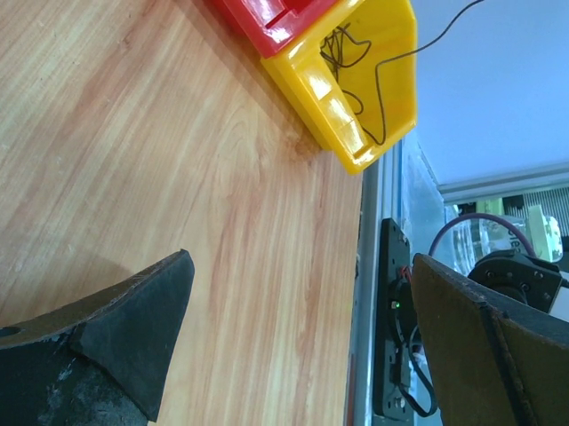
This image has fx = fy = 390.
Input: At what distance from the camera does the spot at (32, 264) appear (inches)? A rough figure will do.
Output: approximately 5 inches
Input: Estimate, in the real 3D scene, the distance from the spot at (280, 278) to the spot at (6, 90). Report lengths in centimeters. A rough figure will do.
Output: approximately 17 centimeters
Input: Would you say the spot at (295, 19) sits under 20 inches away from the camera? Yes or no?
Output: yes
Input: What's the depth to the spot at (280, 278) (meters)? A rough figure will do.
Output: approximately 0.25 meters
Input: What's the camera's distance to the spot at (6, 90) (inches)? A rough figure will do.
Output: approximately 5 inches
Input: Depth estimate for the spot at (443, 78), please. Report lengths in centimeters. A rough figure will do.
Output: approximately 51 centimeters
